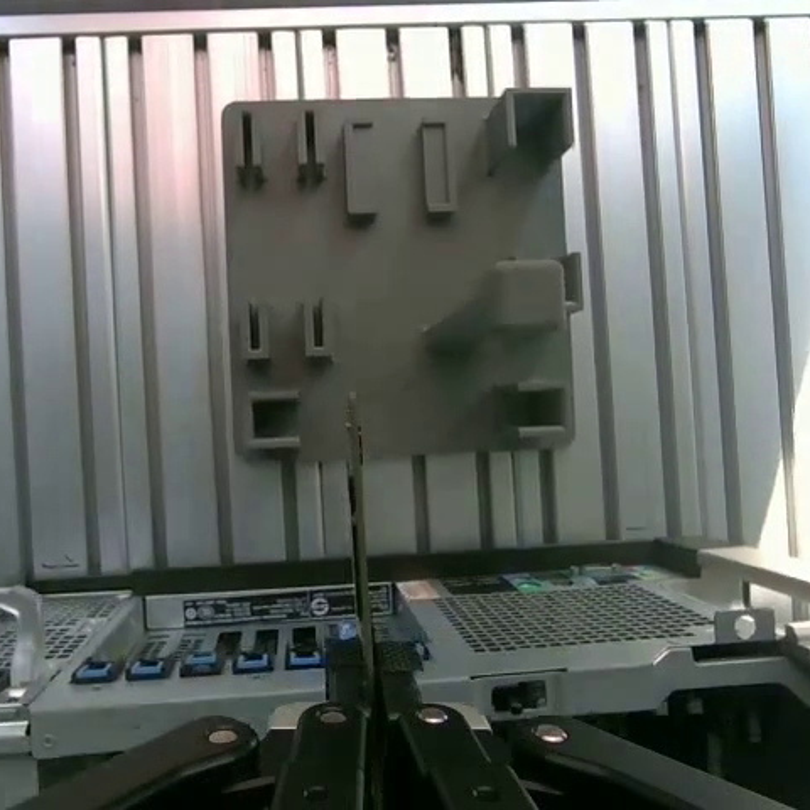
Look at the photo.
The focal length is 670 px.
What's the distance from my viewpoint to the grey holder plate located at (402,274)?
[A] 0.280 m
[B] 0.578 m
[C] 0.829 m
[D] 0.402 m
D

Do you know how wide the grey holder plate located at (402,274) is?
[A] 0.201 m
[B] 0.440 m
A

